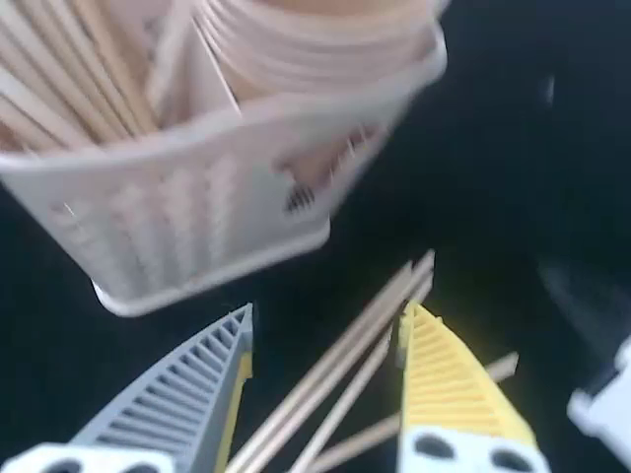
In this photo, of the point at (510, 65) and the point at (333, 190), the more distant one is the point at (510, 65).
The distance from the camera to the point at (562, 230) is 0.294 m.
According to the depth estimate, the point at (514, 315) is 0.268 m from the camera.
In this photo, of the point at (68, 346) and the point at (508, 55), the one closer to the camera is the point at (68, 346).
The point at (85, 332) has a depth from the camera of 0.232 m.
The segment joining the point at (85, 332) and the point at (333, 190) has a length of 0.147 m.
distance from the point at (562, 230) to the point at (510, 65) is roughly 0.135 m
